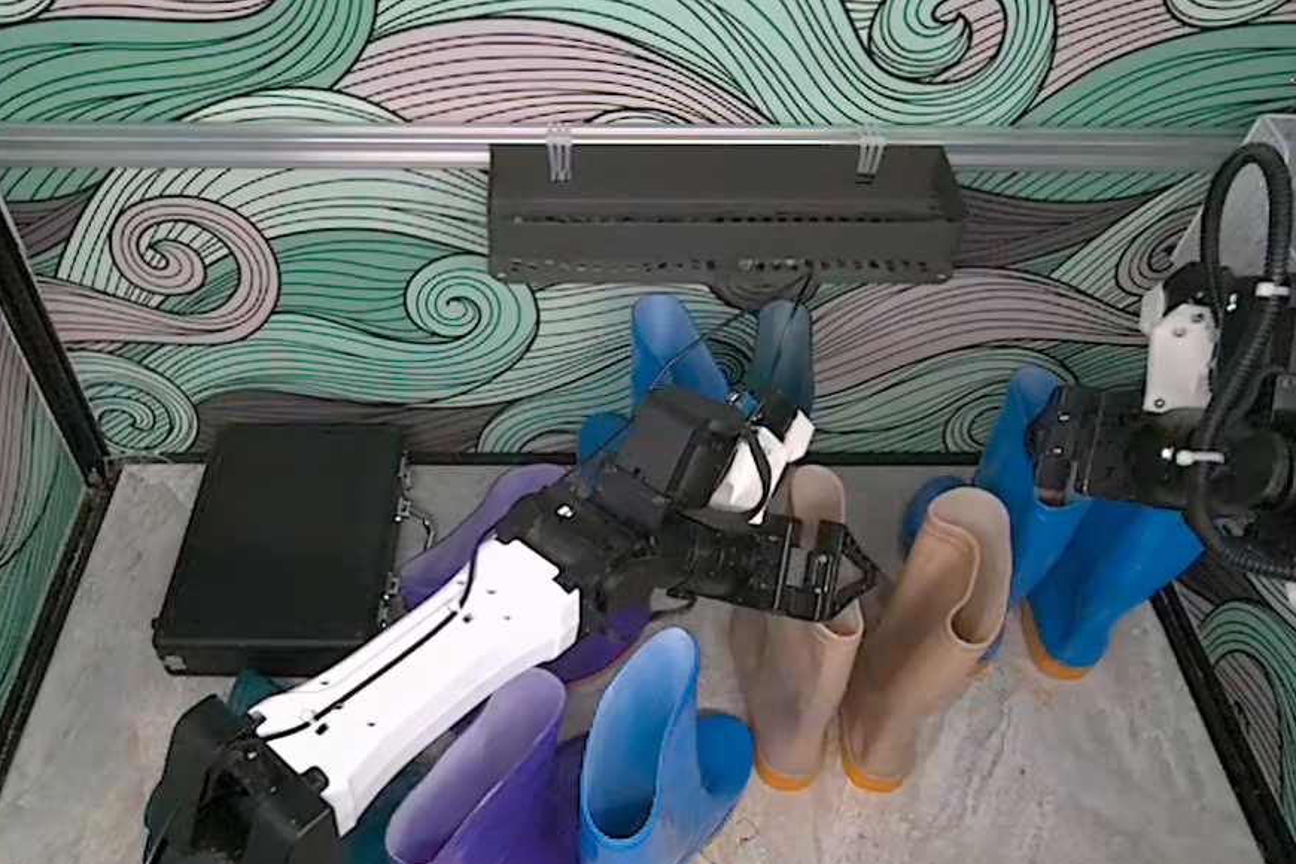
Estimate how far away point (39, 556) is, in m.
1.161
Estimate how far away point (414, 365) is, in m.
1.180
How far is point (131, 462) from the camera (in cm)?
125.1
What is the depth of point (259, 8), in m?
0.901
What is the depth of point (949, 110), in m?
0.966
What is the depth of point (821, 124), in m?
0.976
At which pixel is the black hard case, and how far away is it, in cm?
(295, 534), 109.8 cm
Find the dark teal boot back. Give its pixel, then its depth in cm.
(782, 371), 103.6 cm
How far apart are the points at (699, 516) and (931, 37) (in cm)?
51.6
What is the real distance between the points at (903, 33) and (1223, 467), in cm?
55.0
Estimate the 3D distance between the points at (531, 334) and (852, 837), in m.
0.602
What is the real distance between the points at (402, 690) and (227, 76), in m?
0.672
